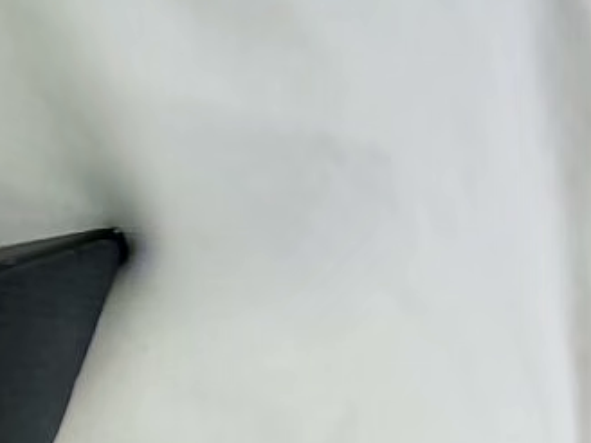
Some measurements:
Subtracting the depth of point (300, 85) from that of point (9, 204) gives -2.9 cm.
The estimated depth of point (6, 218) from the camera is 9.0 cm.
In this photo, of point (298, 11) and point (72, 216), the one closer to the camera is point (72, 216).
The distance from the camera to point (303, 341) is 11.7 cm.
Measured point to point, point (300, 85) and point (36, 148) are 5.2 cm apart.
